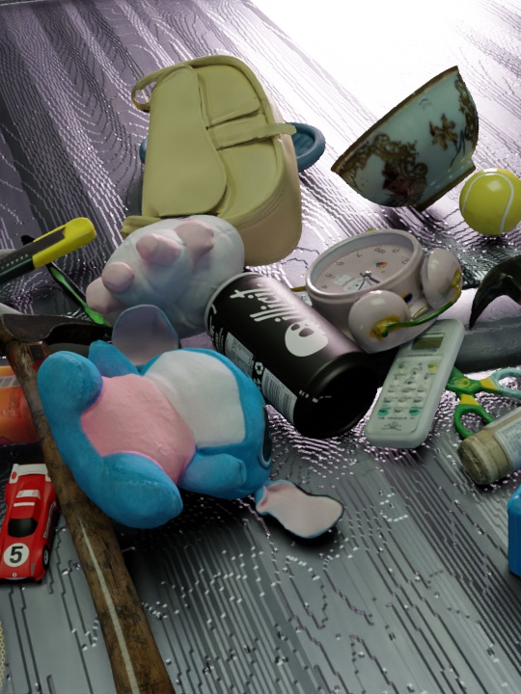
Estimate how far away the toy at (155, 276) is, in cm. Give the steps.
Endpoints: (101, 271), (242, 271)
Real span ≈ 11.8 cm
Span in pixels = 242 - 101 = 141 px
Focal length ≈ 890 px
Distance from the camera = focal length * real span / span in pixels = 890 * 11.8 / 141 = 74.5 cm
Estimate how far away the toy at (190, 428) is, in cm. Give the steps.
Endpoints: (39, 369), (342, 512)
Real span ≈ 23.2 cm
Span in pixels = sqrt((342 - 39)^2 + (512 - 369)^2) = 335 px
Distance from the camera = focal length * real span / span in pixels = 890 * 23.2 / 335 = 61.6 cm
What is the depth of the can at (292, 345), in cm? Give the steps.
Endpoints: (218, 289), (360, 420)
Real span ≈ 15.5 cm
Span in pixels = sqrt((360 - 218)^2 + (420 - 289)^2) = 193 px
Distance from the camera = focal length * real span / span in pixels = 890 * 15.5 / 193 = 71.5 cm
